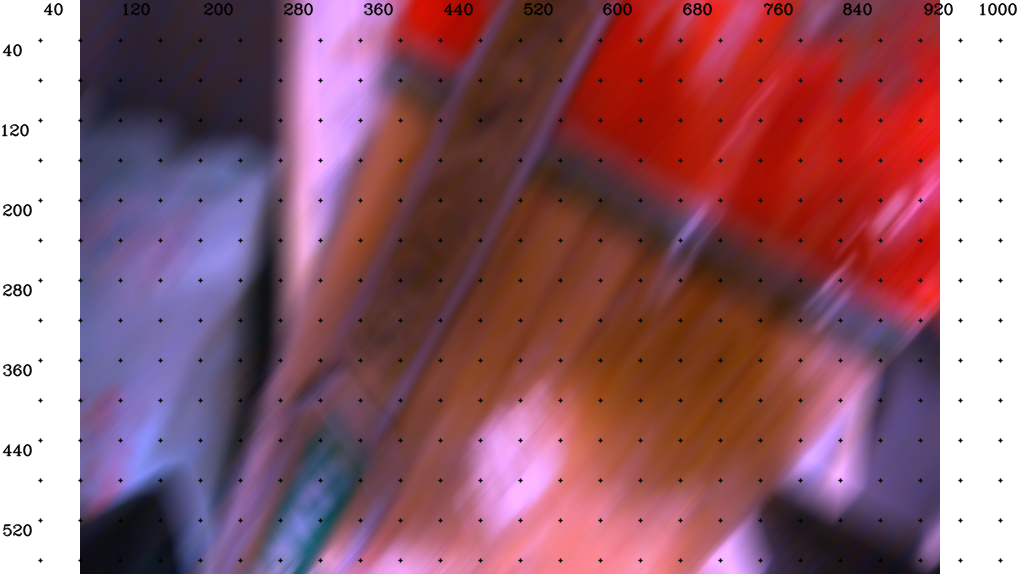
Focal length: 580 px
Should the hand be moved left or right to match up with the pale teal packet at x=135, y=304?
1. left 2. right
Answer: 1
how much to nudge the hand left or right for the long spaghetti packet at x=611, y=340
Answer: 18 millimetres to the right
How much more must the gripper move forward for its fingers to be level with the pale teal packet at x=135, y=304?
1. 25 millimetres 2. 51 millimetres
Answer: 2
